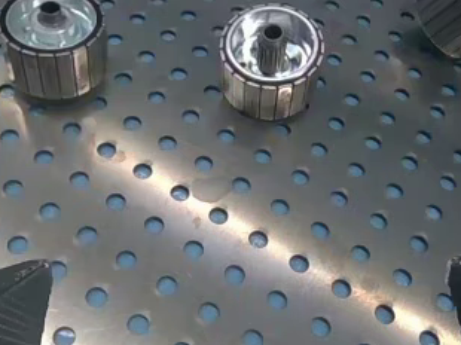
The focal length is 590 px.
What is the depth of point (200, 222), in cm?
21.7
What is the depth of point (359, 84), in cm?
26.4
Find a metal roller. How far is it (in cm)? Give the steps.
Location: (51, 24)
Edge pixels: (5, 43), (106, 43)
Apparent span = 106 - 5 = 101 px
Physical span ≈ 3.8 cm
Distance from the camera = focal length * physical span / apparent span = 590 * 3.8 / 101 = 22.2 cm
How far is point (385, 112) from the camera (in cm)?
25.7
